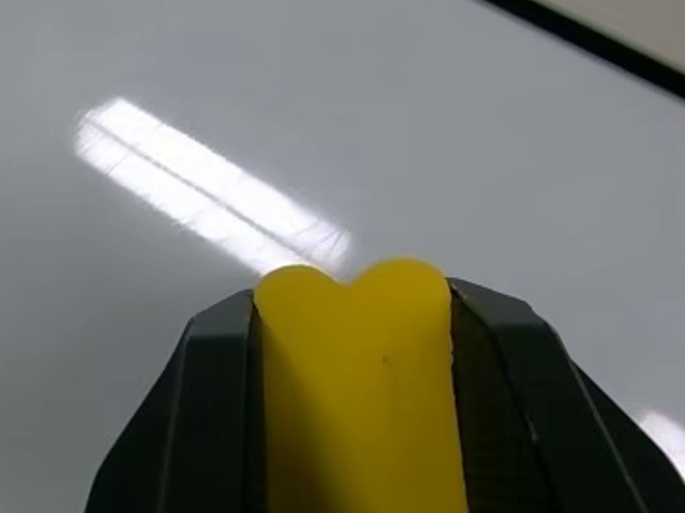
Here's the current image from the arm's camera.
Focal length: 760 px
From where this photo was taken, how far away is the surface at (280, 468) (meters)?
0.088

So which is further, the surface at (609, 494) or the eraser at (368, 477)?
eraser at (368, 477)

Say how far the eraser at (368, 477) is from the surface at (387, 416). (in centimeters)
0.7

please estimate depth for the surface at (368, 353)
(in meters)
0.092

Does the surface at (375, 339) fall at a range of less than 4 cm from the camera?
No.

